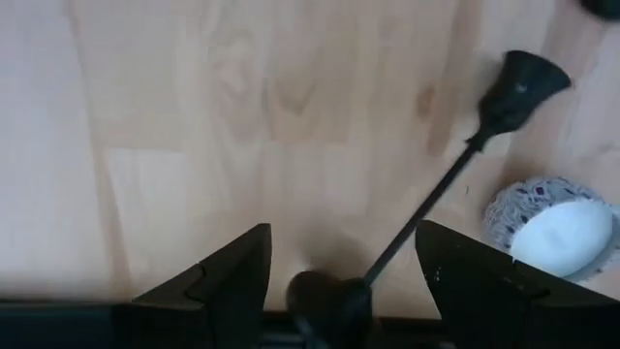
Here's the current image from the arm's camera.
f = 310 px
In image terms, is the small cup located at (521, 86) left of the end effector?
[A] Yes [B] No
B
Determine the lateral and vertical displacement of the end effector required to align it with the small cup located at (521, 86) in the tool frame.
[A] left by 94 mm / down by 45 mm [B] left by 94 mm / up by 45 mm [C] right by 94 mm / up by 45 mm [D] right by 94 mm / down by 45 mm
C
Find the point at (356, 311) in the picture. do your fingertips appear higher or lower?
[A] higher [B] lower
A
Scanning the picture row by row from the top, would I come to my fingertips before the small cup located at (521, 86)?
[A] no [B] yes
A
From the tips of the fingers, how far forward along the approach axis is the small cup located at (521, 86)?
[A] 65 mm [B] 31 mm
A
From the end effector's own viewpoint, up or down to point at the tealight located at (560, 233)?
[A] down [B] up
A
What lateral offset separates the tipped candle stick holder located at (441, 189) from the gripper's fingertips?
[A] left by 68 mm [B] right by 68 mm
B
